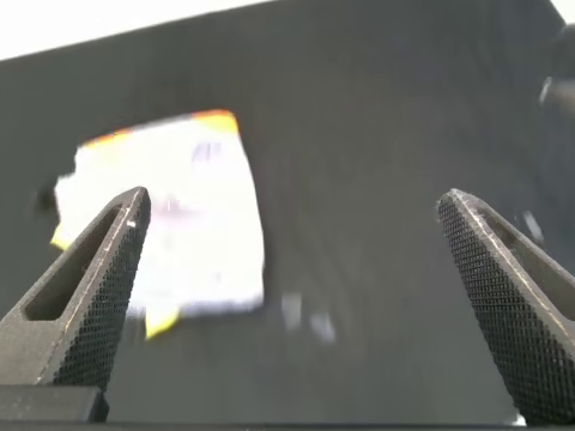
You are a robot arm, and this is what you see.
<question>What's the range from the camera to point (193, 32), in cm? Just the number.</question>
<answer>47.4</answer>
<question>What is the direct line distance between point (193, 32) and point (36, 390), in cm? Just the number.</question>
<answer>49.7</answer>
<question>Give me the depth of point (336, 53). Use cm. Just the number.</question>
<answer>52.3</answer>
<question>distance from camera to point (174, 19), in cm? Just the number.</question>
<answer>47.1</answer>
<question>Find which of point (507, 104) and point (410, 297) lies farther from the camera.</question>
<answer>point (507, 104)</answer>
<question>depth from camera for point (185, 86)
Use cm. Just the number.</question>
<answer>44.9</answer>
